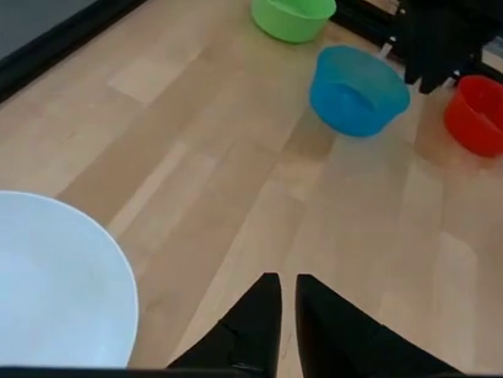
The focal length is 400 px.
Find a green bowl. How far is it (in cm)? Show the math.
Position in the image: (291, 15)
Endpoints: (253, 20), (328, 20)
Span in pixels = 328 - 253 = 75 px
Real span: about 10.0 cm
Depth = focal length * real span / span in pixels = 400 * 10.0 / 75 = 53.3 cm
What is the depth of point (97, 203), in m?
0.326
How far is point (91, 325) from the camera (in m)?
0.260
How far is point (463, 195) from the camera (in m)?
0.475
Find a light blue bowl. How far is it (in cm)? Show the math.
Position in the image: (358, 87)
Endpoints: (319, 55), (386, 123)
Span in pixels = sqrt((386 - 319)^2 + (123 - 55)^2) = 95 px
Real span: about 11.3 cm
Depth = focal length * real span / span in pixels = 400 * 11.3 / 95 = 47.6 cm
